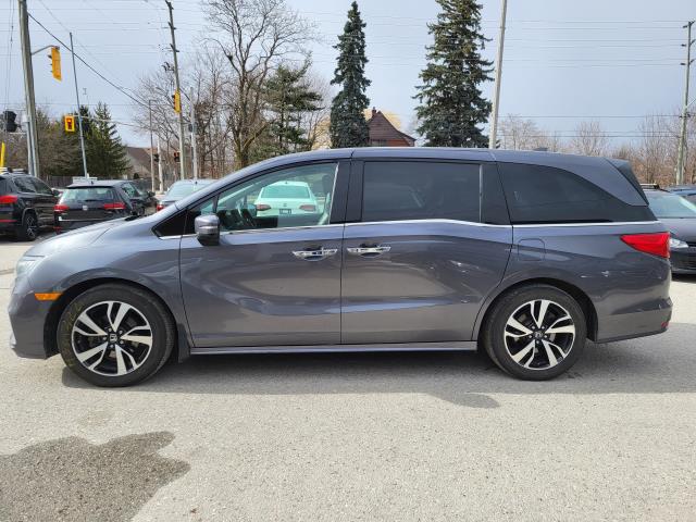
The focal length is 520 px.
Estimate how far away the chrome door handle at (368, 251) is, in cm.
359.1
